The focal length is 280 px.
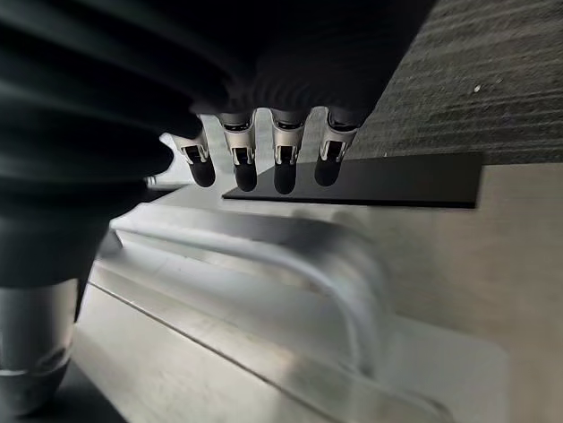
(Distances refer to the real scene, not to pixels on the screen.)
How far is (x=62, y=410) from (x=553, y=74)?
0.614m

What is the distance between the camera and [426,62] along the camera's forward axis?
1.622ft

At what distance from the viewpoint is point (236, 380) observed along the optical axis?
0.417ft

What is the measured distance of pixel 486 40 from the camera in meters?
0.442

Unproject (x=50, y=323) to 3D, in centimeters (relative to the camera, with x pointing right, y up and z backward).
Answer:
(-6.2, -3.0, -7.1)

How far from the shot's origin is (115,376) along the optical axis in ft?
0.349

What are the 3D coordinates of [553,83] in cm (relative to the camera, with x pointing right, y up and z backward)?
(38.1, 17.8, -42.0)

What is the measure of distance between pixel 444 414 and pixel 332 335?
3.9 cm

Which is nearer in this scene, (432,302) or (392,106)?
(432,302)

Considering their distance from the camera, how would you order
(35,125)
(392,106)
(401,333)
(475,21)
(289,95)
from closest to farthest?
1. (35,125)
2. (289,95)
3. (401,333)
4. (475,21)
5. (392,106)

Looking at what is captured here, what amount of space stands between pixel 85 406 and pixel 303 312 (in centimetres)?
8.5

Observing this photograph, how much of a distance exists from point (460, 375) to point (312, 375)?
1.70 inches

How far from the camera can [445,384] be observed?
0.081m

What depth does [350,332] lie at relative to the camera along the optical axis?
10.0cm

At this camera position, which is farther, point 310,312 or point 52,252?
point 310,312

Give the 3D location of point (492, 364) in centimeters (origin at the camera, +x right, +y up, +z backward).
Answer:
(6.1, -4.5, -8.3)

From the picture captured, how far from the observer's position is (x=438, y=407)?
78 mm

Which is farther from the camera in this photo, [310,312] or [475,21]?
[475,21]

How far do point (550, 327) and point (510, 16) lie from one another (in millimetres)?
505

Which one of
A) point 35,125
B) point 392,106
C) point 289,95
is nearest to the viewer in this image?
point 35,125

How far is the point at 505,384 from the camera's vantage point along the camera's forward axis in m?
0.078

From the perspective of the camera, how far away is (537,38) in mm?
410

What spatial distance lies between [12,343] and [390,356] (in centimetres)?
10.9
